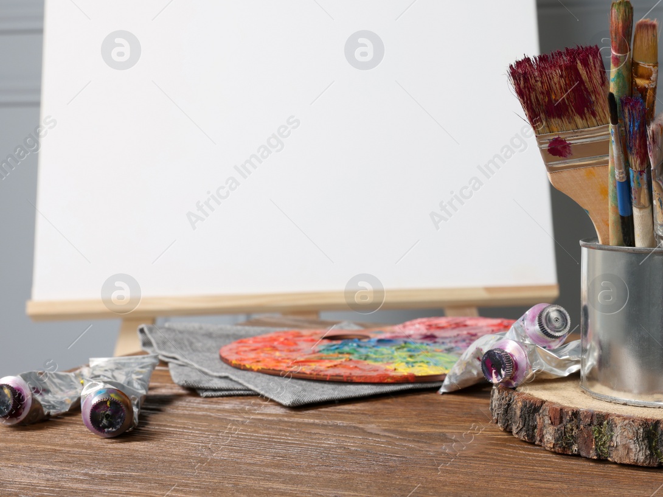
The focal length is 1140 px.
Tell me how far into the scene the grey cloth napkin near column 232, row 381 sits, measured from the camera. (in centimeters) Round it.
Looks like 65 centimeters.
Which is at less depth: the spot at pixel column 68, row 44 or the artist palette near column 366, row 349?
Should be the artist palette near column 366, row 349.
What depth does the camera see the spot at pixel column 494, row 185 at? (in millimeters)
Estimated at 1054 millimeters.
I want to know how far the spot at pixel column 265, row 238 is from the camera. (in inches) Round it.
Close to 41 inches.
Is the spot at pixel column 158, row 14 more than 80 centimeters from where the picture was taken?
Yes.
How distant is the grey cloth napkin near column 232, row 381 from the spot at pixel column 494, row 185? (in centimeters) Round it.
44 centimeters or so.
